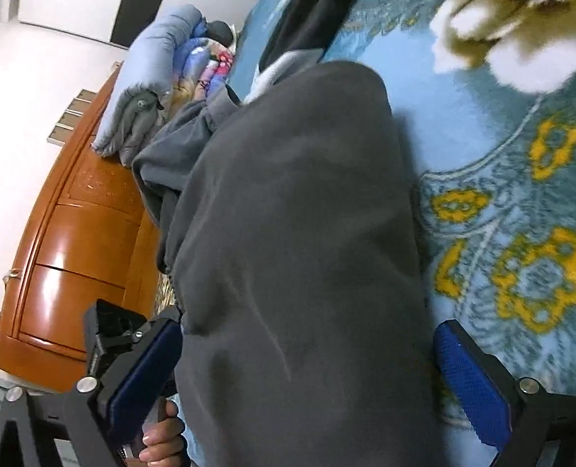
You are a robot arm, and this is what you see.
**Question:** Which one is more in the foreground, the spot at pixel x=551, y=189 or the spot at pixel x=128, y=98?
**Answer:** the spot at pixel x=551, y=189

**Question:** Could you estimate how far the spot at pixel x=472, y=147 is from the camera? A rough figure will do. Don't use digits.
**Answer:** eleven centimetres

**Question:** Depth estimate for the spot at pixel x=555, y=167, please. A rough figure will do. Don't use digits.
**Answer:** eight centimetres

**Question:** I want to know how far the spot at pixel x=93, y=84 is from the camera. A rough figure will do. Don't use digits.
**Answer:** one hundred thirty-six centimetres

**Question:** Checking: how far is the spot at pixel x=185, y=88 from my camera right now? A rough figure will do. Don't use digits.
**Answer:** ninety-six centimetres

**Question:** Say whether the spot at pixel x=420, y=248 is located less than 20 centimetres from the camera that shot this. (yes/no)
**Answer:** yes

